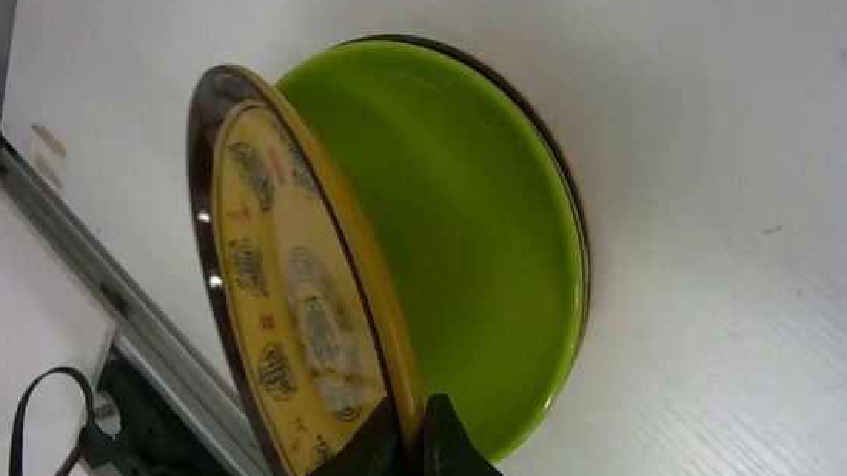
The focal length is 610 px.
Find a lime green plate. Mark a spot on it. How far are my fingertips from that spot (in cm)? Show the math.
Where the fingertips would meet: at (417, 406), depth ≈ 14.9 cm
Lime green plate: at (481, 245), depth ≈ 19.3 cm
Forward = object depth − fingertip depth = 19.3 − 14.9 = 4.4 cm
Right of the fingertips ≈ 1.9 cm
Down from the fingertips ≈ -4.5 cm
Distance = √(forward² + right² + down²) = √(4.4² + 1.9² + (-4.5)²) = 6.6 cm
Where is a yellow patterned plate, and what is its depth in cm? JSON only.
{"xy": [288, 308], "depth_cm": 20.9}
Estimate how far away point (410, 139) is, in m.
0.195
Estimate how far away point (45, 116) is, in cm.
32.6
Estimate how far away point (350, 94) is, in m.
0.198
